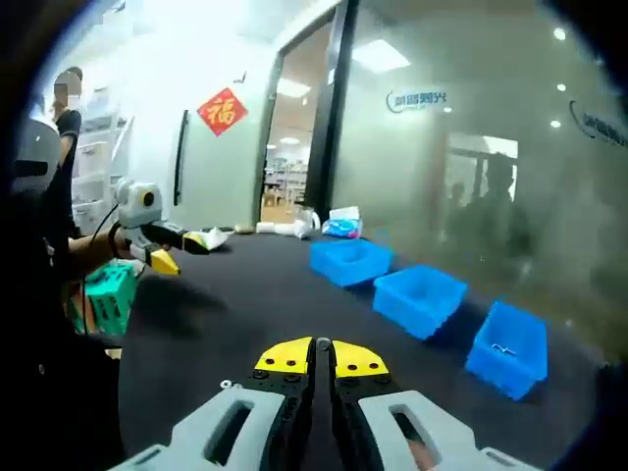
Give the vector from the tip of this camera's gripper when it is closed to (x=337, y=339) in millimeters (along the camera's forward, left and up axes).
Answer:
(121, -6, -71)

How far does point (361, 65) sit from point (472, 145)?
2.089ft

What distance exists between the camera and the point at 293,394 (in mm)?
56

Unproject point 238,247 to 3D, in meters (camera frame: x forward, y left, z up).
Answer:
(0.517, 0.224, -0.016)

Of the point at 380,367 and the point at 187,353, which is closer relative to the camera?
the point at 380,367

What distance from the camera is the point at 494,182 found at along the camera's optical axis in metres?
0.381

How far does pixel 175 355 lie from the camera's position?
0.530ft

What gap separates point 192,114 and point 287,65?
92.9cm

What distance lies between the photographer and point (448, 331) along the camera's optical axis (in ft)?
0.882

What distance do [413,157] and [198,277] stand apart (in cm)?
66.0

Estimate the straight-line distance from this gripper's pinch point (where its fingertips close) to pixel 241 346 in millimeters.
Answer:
150

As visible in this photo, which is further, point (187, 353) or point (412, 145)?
point (412, 145)

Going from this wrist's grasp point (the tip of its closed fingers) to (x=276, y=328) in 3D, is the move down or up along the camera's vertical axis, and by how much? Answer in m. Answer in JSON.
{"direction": "down", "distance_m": 0.059}

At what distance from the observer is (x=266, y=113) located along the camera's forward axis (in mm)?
1511

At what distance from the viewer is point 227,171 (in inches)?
59.98

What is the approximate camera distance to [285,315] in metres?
0.283

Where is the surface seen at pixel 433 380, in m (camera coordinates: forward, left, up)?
(0.177, -0.127, -0.161)

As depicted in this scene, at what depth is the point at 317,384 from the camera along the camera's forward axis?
0.174 metres

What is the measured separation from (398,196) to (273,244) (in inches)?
16.73

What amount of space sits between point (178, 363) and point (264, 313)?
5.80 inches

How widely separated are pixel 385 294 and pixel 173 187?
1.752 meters

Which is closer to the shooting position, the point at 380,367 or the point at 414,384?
the point at 380,367

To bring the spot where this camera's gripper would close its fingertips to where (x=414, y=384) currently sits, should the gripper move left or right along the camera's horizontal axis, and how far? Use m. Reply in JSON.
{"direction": "right", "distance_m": 0.090}

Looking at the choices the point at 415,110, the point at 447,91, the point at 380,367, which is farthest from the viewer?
the point at 415,110

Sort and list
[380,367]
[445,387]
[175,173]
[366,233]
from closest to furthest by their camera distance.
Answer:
[380,367] < [445,387] < [366,233] < [175,173]

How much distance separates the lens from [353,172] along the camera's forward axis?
0.801 meters

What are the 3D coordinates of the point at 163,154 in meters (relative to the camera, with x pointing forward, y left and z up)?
(1.189, 1.291, 0.703)
